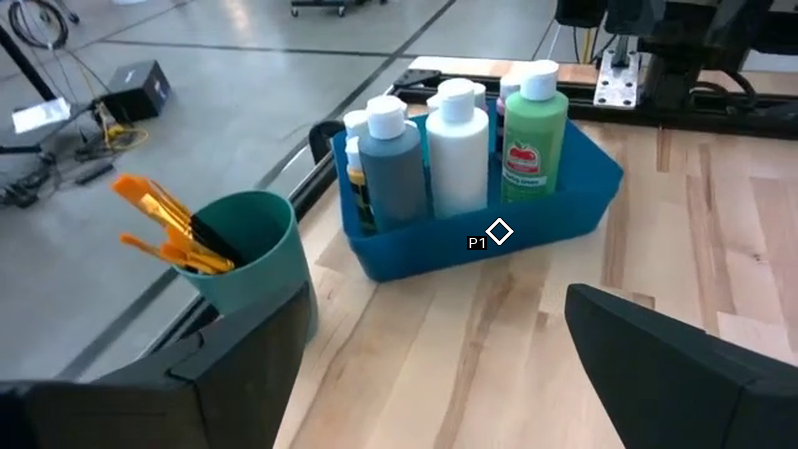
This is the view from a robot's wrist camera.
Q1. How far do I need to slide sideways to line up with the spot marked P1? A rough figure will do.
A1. Right by 8 centimetres.

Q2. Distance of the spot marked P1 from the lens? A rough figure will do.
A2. 36 centimetres.

